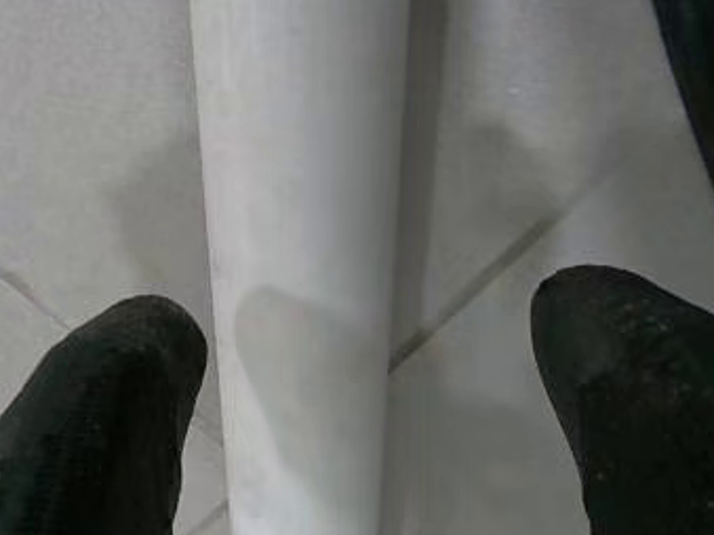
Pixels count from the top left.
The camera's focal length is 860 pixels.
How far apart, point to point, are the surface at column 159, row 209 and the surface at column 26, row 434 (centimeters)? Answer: roughly 9.6 centimetres
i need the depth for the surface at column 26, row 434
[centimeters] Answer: roughly 7.0 centimetres
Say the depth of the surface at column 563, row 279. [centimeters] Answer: roughly 9.8 centimetres
